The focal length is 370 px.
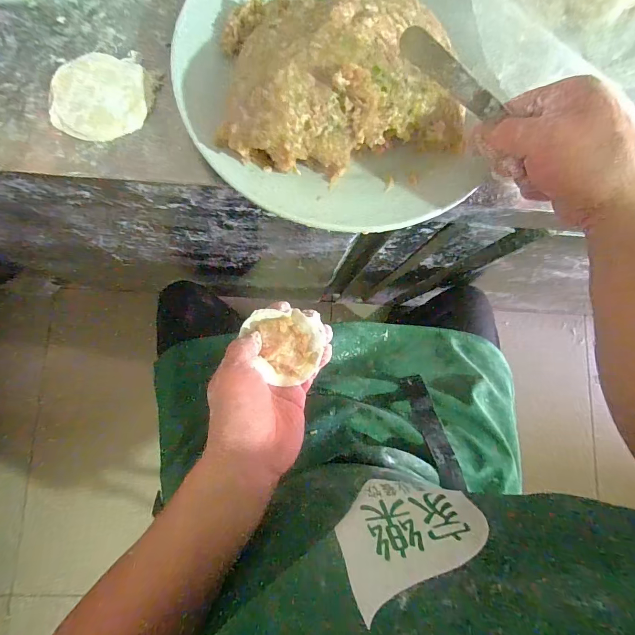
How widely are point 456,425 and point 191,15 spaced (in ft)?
1.713

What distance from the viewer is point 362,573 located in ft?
0.815

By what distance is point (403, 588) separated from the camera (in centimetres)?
24.8

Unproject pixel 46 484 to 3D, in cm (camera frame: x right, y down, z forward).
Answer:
(-76.7, 46.8, 103.8)

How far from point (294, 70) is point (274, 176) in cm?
7.4

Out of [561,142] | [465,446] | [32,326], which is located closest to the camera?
[561,142]

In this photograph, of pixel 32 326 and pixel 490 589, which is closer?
pixel 490 589

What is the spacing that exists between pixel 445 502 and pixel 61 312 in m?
1.142

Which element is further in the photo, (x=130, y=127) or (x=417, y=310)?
(x=417, y=310)

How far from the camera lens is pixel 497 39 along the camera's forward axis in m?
0.308

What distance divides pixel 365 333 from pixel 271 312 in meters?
0.276

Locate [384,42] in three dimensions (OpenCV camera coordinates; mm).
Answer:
(49, -204, 264)

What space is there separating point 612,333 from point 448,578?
8.66 inches

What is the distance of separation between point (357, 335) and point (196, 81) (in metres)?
0.400

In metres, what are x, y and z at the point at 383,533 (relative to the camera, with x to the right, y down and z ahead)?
(0.047, 0.156, 0.276)

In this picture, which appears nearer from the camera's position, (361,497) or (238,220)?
(361,497)

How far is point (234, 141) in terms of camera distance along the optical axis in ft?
0.874

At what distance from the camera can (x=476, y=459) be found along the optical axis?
465 mm

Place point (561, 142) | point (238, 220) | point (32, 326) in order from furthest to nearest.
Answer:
point (32, 326) > point (238, 220) > point (561, 142)

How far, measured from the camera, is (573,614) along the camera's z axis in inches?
8.33

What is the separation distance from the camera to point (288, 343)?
1.125ft

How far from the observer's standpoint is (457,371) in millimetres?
535

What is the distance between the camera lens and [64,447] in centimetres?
108.6
